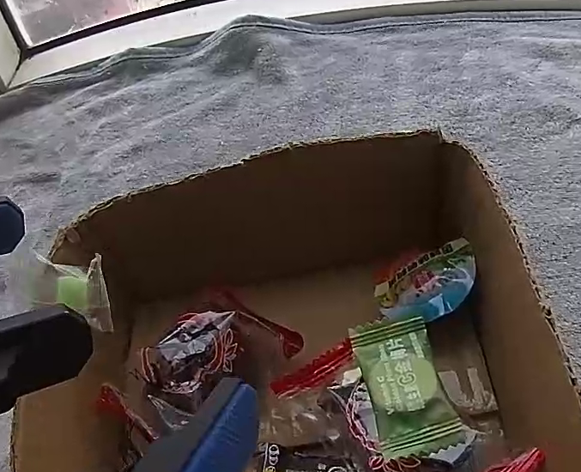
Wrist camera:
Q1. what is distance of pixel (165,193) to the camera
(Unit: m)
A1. 0.208 metres

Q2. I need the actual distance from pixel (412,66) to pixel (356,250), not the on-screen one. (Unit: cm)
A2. 16.0 centimetres

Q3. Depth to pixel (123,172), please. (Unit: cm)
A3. 33.0 centimetres

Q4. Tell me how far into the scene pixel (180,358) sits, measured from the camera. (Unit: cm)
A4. 18.3 centimetres

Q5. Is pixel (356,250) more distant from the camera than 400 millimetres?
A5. No

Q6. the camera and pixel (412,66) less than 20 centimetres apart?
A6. No

